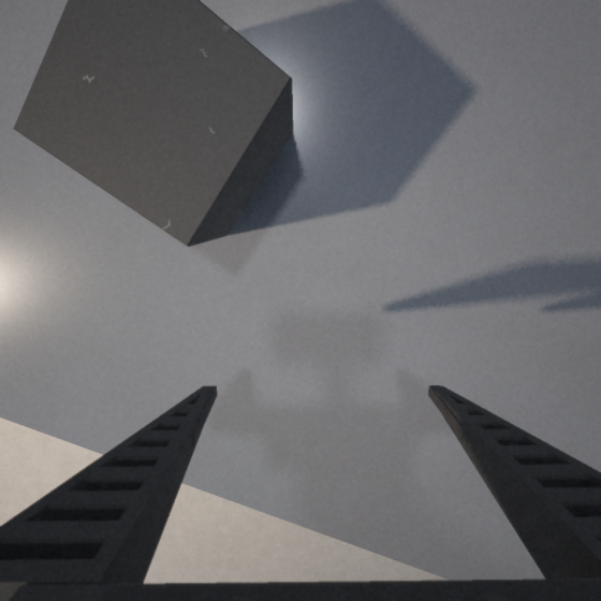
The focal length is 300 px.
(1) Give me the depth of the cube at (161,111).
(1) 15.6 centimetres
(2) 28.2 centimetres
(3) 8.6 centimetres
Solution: 3
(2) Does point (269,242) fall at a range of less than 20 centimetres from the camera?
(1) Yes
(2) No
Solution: 1
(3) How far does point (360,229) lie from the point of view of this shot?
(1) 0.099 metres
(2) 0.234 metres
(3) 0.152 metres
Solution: 3
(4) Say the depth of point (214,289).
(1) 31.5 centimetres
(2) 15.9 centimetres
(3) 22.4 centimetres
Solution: 2
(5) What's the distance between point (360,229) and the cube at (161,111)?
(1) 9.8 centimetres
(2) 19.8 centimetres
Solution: 1
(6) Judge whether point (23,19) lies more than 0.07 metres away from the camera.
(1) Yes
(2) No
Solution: 1
